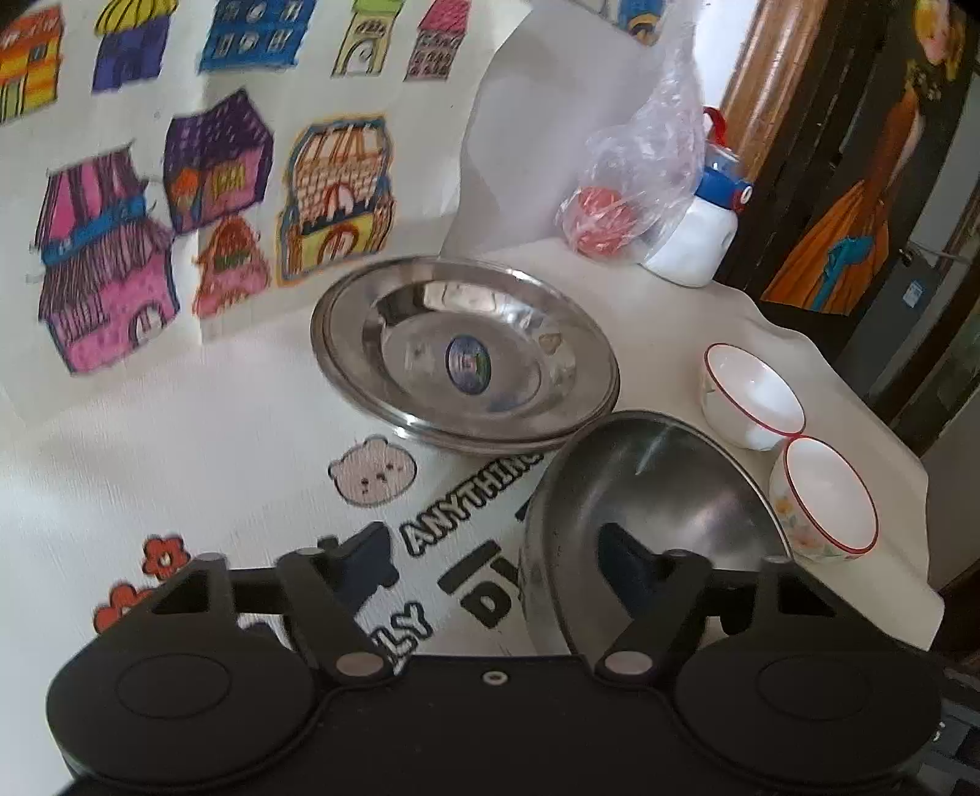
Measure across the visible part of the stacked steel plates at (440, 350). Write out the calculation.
Actual size ≈ 16.1 cm
Edges: (311, 324), (618, 387)
Apparent size = sqrt((618 - 311)^2 + (387 - 324)^2) = 313 px
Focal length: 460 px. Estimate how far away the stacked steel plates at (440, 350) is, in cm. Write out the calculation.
Depth = focal length * actual size / apparent size = 460 * 16.1 / 313 = 23.7 cm
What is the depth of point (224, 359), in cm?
22.0
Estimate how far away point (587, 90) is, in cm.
33.7
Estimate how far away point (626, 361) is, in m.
0.320
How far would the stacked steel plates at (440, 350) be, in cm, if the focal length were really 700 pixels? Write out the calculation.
Depth = focal length * actual size / apparent size = 700 * 16.1 / 313 = 36.0 cm
